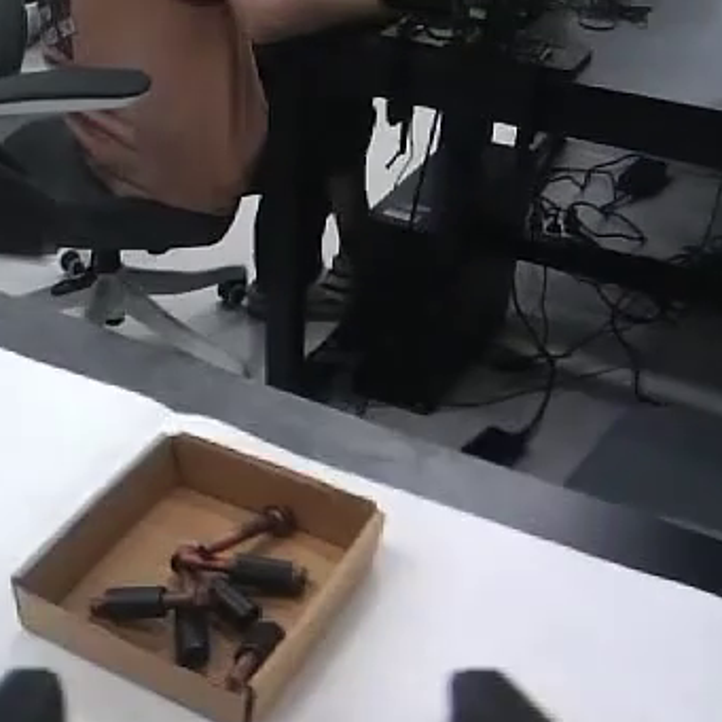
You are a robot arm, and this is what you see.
- From this photo, how wide is the box at pixel (92, 547)?
- roughly 0.157 m
